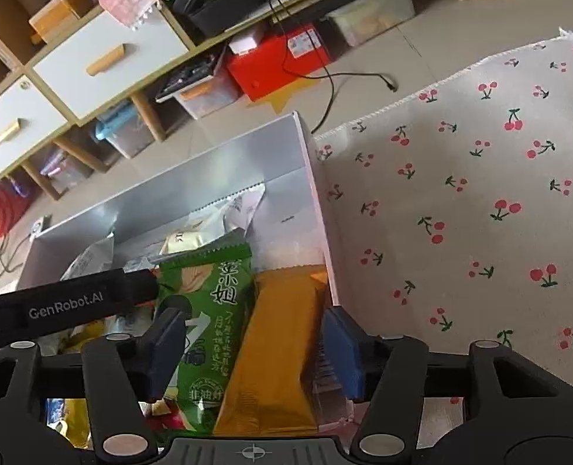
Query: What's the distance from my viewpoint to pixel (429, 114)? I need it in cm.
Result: It's 27.4 centimeters away.
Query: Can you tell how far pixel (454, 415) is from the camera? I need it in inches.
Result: 6.4 inches, roughly.
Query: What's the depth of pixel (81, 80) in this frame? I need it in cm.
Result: It's about 93.3 centimeters away.
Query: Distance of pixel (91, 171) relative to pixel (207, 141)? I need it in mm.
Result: That's roughly 458 millimeters.
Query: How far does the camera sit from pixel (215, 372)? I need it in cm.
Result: Somewhere near 18.1 centimeters.
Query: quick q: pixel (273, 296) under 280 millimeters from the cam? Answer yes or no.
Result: yes
